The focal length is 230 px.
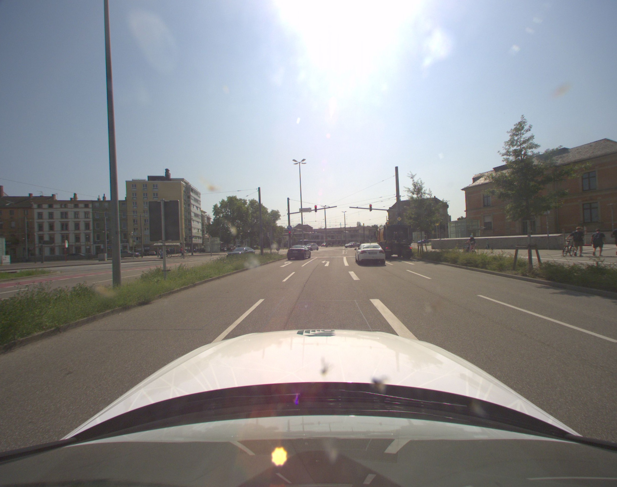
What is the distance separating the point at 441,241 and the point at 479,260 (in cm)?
2210

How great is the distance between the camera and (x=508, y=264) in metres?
9.98

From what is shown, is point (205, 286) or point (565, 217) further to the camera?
point (565, 217)

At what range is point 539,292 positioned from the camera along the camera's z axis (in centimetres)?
661

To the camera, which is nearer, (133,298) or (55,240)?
(133,298)

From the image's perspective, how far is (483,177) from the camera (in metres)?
9.95

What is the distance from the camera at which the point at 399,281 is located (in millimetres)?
8942

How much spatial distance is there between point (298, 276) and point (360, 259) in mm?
6125

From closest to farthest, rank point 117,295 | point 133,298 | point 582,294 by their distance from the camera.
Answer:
point 117,295, point 133,298, point 582,294

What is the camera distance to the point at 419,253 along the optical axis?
22307 mm

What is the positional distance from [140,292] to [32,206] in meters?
97.7

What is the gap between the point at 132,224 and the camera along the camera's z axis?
7116cm

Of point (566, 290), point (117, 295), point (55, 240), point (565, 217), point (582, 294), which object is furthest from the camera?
point (55, 240)

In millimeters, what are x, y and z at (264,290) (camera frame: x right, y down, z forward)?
(-1580, 1549, 7507)

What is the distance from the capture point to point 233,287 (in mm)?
8196

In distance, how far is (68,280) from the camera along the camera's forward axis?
1211cm

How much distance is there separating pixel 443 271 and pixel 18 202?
110 meters

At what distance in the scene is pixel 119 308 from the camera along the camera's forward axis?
17.3 ft

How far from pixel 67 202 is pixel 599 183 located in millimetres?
115043

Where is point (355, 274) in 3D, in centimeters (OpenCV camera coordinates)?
(202, 151, 1084)

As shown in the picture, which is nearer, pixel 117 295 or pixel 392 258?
pixel 117 295

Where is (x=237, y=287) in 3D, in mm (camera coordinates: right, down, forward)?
(-2694, 1600, 8249)

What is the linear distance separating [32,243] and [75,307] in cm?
9730
